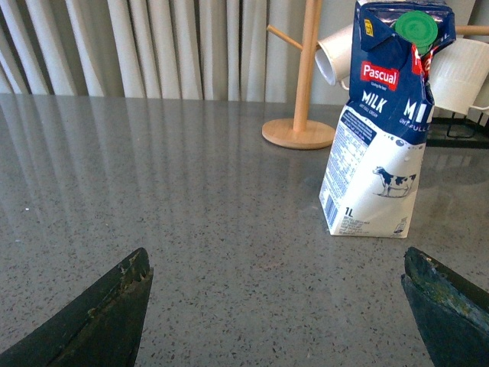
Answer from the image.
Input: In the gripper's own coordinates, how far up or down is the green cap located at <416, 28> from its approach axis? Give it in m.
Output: Up: 0.060 m
